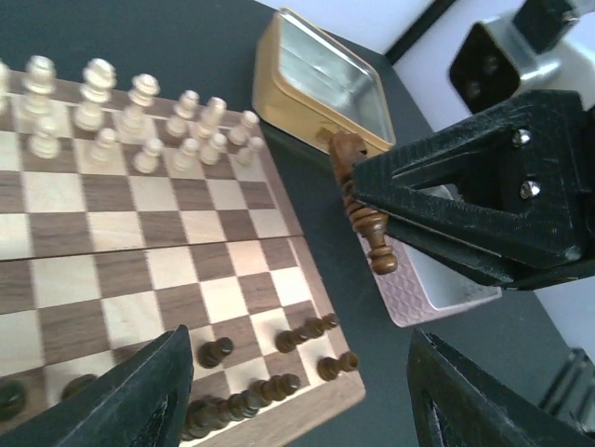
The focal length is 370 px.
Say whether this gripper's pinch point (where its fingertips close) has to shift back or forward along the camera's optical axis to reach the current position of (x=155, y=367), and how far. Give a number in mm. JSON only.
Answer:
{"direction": "back", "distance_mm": 23}

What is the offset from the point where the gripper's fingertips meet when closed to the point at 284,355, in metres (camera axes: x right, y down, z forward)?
(-0.011, 0.059, 0.166)

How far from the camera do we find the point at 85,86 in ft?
0.768

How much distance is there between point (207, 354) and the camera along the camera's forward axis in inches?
8.60

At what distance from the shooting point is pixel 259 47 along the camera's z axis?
493 millimetres

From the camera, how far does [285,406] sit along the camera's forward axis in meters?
0.242

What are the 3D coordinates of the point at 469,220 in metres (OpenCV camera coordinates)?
(0.061, -0.002, 0.130)

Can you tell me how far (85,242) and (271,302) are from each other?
132 mm

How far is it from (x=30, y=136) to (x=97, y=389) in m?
0.234

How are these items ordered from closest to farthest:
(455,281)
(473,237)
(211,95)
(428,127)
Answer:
(473,237) < (211,95) < (455,281) < (428,127)

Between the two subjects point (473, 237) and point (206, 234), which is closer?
point (473, 237)

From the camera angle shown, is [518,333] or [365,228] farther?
[518,333]

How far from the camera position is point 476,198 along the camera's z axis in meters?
0.166

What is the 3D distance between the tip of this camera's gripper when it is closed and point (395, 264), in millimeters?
61

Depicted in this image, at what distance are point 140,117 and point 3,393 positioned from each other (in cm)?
19.7

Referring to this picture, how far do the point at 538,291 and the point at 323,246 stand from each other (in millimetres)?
541

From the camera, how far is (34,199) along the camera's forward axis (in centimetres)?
21.3

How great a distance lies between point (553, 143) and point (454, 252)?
5.5cm

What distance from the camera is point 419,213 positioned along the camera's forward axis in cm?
13.5

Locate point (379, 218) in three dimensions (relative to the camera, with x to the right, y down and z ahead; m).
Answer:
(0.032, -0.003, 0.143)

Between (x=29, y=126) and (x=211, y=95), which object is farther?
(x=211, y=95)

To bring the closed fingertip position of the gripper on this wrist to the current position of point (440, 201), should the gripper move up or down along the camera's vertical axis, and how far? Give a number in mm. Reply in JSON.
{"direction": "up", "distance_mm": 42}

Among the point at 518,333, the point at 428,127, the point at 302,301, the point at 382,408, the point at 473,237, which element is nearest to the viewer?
the point at 473,237

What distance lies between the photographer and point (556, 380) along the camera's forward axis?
21.34 inches

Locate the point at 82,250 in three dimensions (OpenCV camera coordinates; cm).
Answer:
(-12.9, 1.4, 21.5)

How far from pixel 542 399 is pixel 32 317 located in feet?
1.931

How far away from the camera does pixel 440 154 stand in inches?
5.57
